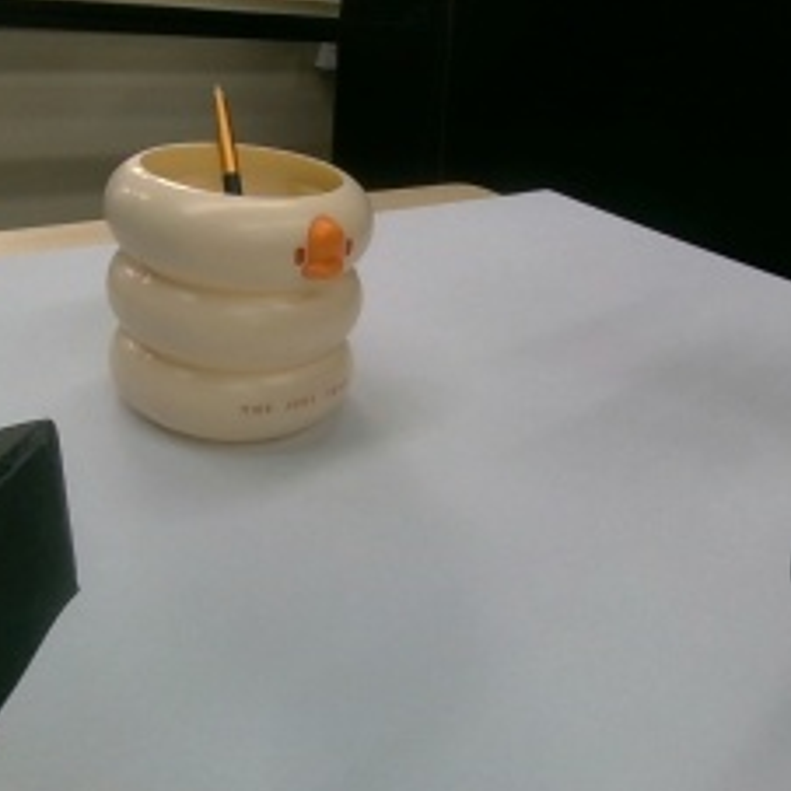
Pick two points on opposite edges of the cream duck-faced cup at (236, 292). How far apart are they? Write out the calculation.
Physical size ≈ 9.4 cm
Opposite edges: (110, 292), (358, 292)
Apparent size = 358 - 110 = 248 px
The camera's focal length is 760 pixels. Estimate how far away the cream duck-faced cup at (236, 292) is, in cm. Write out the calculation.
Depth = focal length × physical size / apparent size = 760 × 9.4 / 248 = 28.8 cm
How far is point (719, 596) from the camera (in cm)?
26.3
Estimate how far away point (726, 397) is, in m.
0.397
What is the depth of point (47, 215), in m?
1.549
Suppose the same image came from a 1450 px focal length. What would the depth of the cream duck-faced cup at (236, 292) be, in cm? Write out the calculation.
Depth = focal length × physical size / apparent size = 1450 × 9.4 / 248 = 55.0 cm
